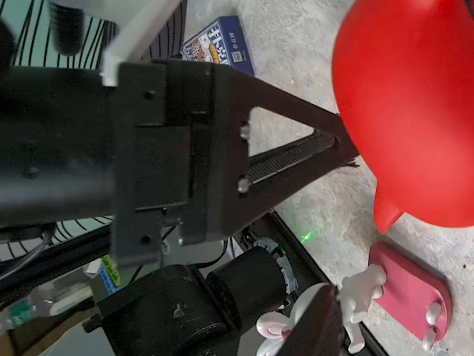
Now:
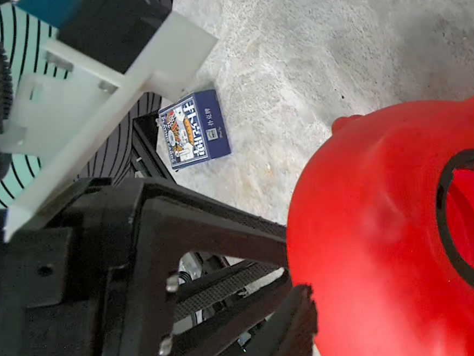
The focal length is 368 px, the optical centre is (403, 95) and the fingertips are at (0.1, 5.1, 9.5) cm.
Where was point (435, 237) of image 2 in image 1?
[468, 17]
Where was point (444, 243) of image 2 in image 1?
out of view
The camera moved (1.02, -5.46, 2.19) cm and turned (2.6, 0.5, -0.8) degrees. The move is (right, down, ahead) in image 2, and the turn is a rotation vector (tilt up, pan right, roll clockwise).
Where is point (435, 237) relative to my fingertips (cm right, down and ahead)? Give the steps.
Match in image 1: (468, 17)
Lens distortion: small, but non-square pixels can throw off triangulation
Estimated depth ≈ 9.8 cm
Right of the camera ≈ 0.8 cm
Down from the camera ≈ 3.5 cm
Offset = (right, down, depth) - fingertips = (0.8, 3.5, 9.8) - (0.1, 5.1, 9.5) = (0.7, -1.6, 0.3) cm
Between the fingers? maybe
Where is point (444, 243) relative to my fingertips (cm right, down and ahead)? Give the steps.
Match in image 1: out of view, so can't triangulate
Estimated depth ≈ 9.9 cm
Right of the camera ≈ 1.1 cm
Down from the camera ≈ 3.7 cm
Offset = (right, down, depth) - fingertips = (1.1, 3.7, 9.9) - (0.1, 5.1, 9.5) = (1.0, -1.4, 0.4) cm
Between the fingers? maybe
